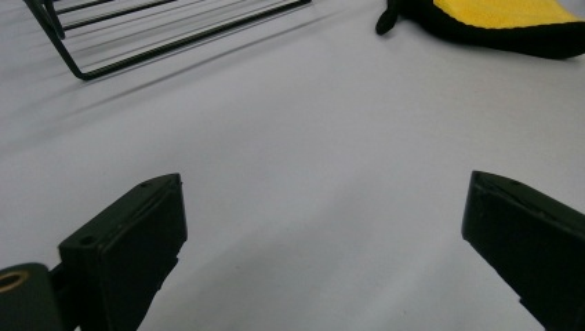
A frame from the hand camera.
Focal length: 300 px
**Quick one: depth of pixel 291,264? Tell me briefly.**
It's 13.2 centimetres away.

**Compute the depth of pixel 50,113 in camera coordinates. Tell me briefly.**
Roughly 17.0 centimetres.

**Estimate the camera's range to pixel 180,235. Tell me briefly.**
I'd estimate 8.4 centimetres.

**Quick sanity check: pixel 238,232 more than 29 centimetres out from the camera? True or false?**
False.

